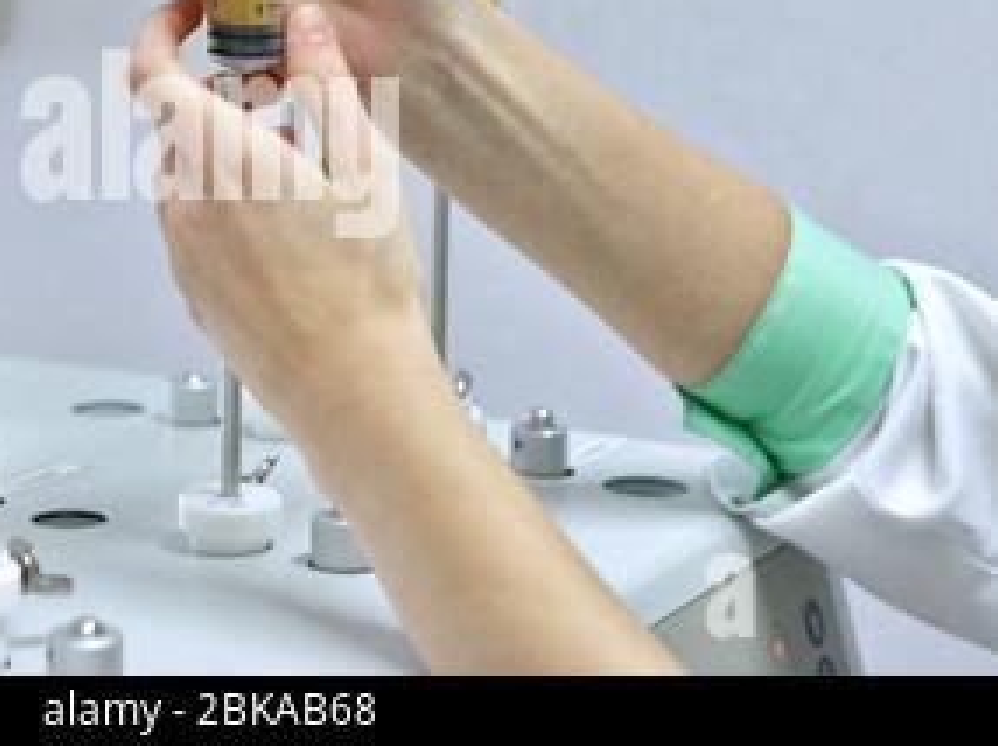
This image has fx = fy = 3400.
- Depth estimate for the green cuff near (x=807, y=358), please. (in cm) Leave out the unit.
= 125.4
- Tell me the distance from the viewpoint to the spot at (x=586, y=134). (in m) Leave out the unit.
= 1.287
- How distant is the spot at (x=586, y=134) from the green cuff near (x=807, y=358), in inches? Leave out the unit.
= 4.7
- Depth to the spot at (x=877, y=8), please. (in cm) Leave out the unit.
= 167.0
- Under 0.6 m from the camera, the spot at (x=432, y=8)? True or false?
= False.
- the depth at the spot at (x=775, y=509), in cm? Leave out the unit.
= 123.3
